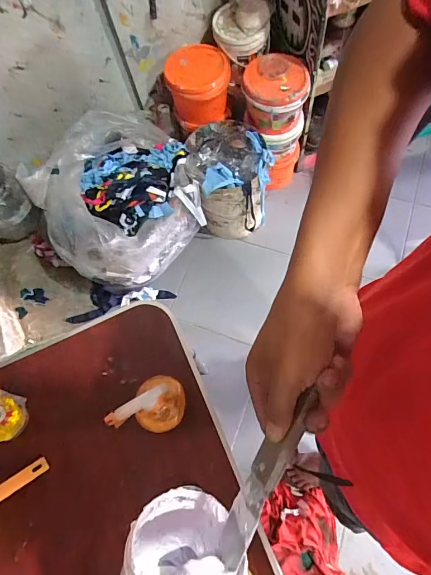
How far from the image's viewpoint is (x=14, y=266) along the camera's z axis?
161.7 cm

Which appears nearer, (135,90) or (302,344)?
(302,344)

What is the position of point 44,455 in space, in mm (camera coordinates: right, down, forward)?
(-299, 294, 701)

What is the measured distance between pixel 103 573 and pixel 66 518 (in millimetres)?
106

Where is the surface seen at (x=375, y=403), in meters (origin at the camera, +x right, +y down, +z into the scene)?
(0.133, 0.096, 0.313)

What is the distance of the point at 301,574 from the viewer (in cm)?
112.4

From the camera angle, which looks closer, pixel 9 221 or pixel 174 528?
pixel 174 528

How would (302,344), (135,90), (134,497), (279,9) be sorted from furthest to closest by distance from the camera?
1. (135,90)
2. (279,9)
3. (134,497)
4. (302,344)

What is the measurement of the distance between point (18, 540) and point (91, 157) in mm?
1123

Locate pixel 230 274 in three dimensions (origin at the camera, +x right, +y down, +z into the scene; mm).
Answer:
(63, -55, 1544)

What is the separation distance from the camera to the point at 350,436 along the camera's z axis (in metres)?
0.35

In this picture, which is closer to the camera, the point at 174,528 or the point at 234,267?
the point at 174,528

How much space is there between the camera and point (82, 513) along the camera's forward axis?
2.247ft

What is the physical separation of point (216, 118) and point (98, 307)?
86.4 centimetres

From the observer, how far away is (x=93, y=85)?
140.1 centimetres

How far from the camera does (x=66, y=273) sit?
1591mm

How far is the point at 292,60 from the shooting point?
1.22 metres

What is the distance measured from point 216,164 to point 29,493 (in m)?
0.98

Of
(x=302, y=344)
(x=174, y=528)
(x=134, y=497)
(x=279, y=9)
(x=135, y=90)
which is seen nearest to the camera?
(x=302, y=344)

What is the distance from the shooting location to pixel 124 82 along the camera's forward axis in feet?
4.70

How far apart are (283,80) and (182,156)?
1.376 feet

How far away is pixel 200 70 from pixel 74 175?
1.813 feet

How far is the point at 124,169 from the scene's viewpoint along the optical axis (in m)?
1.31
